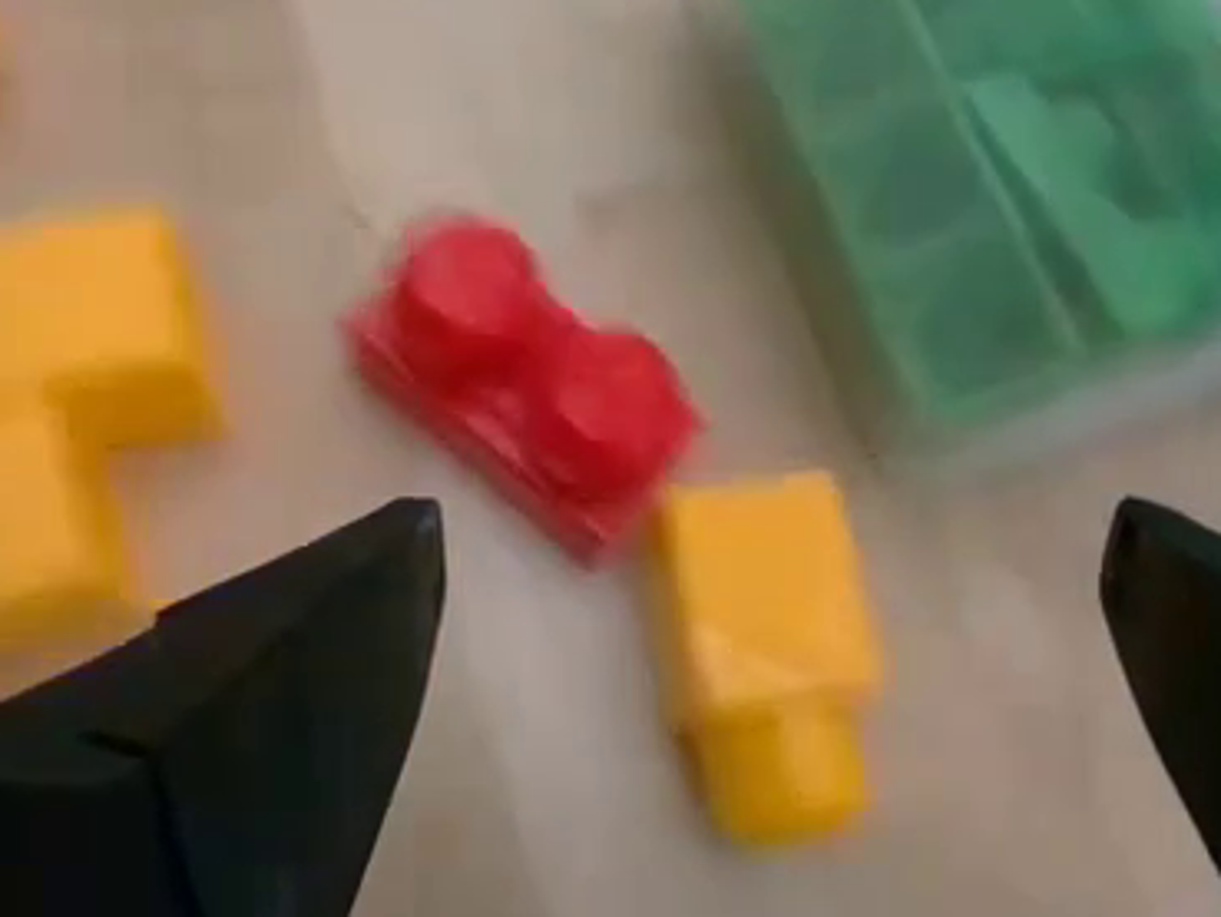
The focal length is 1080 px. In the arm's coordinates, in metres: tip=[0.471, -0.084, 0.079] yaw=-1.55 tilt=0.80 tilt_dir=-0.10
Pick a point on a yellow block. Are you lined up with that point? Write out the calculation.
Yellow block: pixel (756, 620)
Going straight down, the gripper lands at: (698, 639)
Gap right in the image ≈ 0.009 m
Gap up in the image ≈ 0.004 m
Image right, in the arm's axes = (cos(yaw), sin(yaw)) = (cos(-1.55), sin(-1.55)) = (0.021, -1.000)
Image up, in the arm's axes = (-sin(yaw), cos(yaw)) = (1.000, 0.021)
Move = gap right × image right + gap up × image up = 0.009 × (0.021, -1.000) + 0.004 × (1.000, 0.021) = (0.004, -0.009) m
Goal = tip + move = (0.471, -0.084) + (0.004, -0.009) = (0.475, -0.093) m
Length of the move = √(0.004² + (-0.009)²) = 0.010 m
Lined up (within 0.02 m)? 0.010 < 0.02, so yes
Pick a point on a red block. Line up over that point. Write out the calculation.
Red block: pixel (527, 388)
Going straight down, the gripper lands at: (698, 639)
Gap right in the image ≈ -0.028 m
Gap up in the image ≈ 0.041 m
Image right, in the arm's axes = (cos(yaw), sin(yaw)) = (cos(-1.55), sin(-1.55)) = (0.021, -1.000)
Image up, in the arm's axes = (-sin(yaw), cos(yaw)) = (1.000, 0.021)
Move = gap right × image right + gap up × image up = -0.028 × (0.021, -1.000) + 0.041 × (1.000, 0.021) = (0.040, 0.029) m
Goal = tip + move = (0.471, -0.084) + (0.040, 0.029) = (0.511, -0.055) m
Length of the move = √(0.040² + 0.029²) = 0.049 m
Lined up before moving (within 0.02 m)? 0.049 ≥ 0.02, so no
